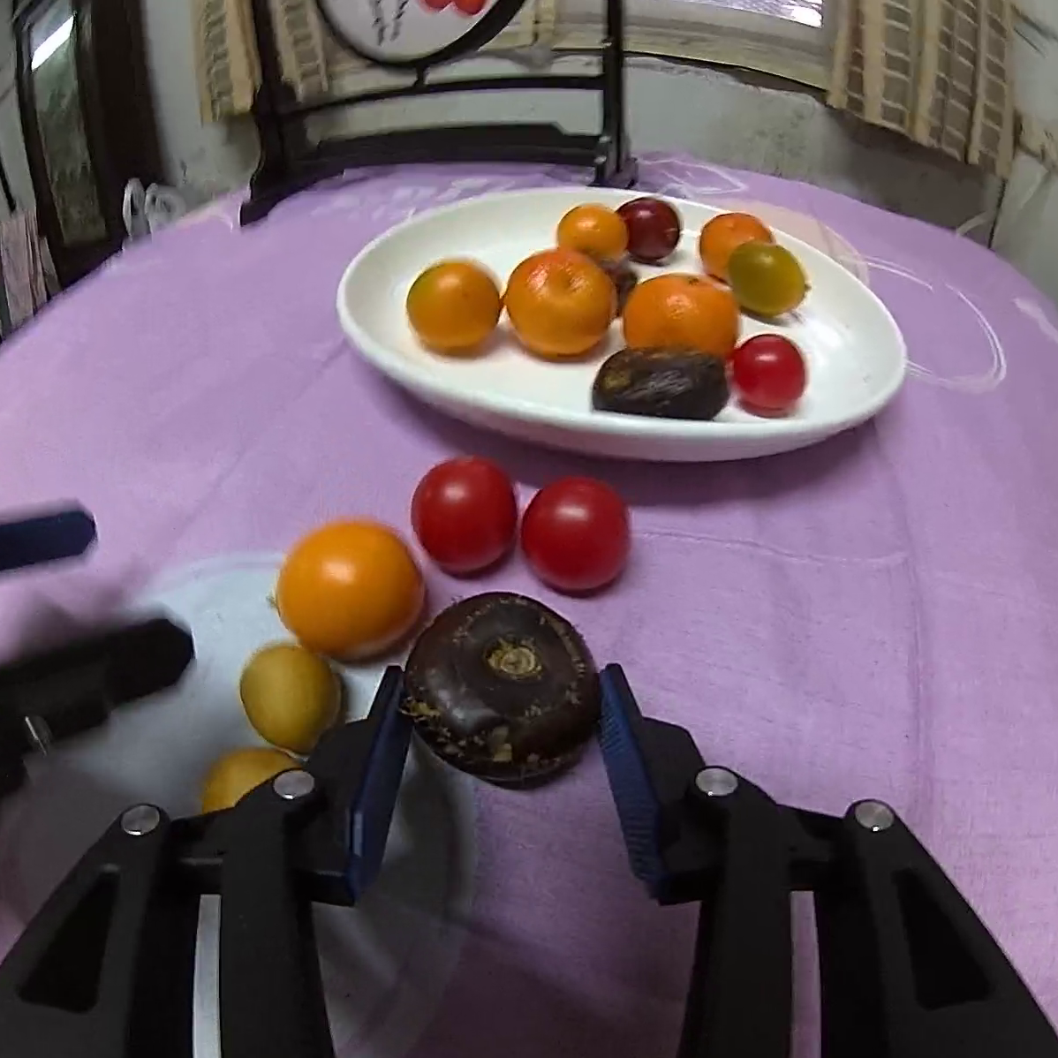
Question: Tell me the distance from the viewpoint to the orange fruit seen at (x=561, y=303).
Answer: 18.7 cm.

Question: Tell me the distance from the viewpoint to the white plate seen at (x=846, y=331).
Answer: 21.2 cm.

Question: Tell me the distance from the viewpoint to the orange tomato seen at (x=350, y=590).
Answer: 11.9 cm.

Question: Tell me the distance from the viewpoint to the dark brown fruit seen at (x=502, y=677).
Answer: 10.9 cm.

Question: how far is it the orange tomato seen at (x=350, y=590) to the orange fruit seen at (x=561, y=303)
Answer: 13.2 cm.

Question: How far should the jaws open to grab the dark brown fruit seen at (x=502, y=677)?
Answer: 4.2 cm.

